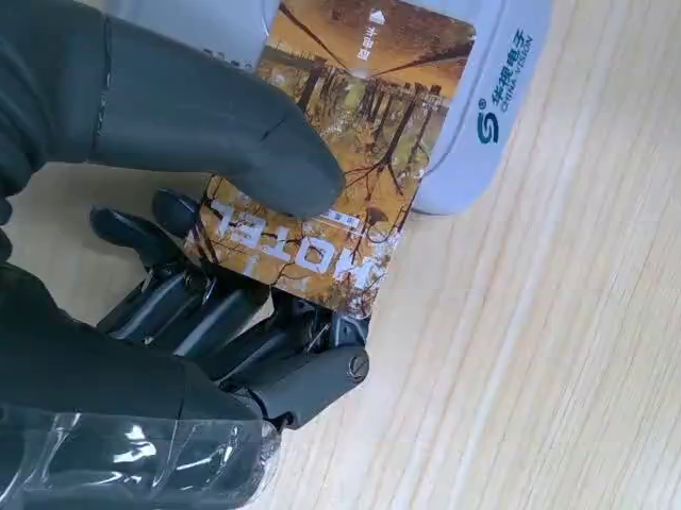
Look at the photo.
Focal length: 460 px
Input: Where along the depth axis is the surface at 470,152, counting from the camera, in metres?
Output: About 0.159 metres from the camera.
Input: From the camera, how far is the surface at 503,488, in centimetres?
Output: Looks like 19.7 centimetres.
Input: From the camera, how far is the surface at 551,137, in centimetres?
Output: Maybe 18.4 centimetres.
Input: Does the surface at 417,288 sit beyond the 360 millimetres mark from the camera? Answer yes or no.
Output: No.
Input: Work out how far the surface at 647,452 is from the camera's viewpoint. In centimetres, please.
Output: 21.0 centimetres.
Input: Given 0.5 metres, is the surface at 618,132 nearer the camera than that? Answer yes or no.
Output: Yes.
